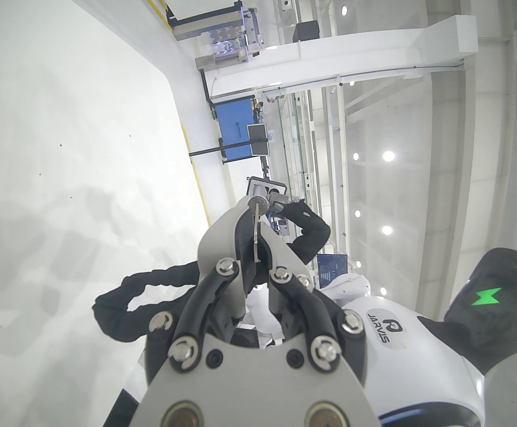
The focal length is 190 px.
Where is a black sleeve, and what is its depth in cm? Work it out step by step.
Location: (315, 236)
Opposite edges: (283, 208), (320, 249)
Apparent size = sqrt((320 - 283)^2 + (249 - 208)^2) = 55 px
True size: about 5.0 cm
Depth = focal length * true size / apparent size = 190 * 5.0 / 55 = 17.3 cm
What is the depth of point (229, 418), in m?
0.045
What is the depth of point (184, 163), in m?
0.686
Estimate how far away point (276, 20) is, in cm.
394.0
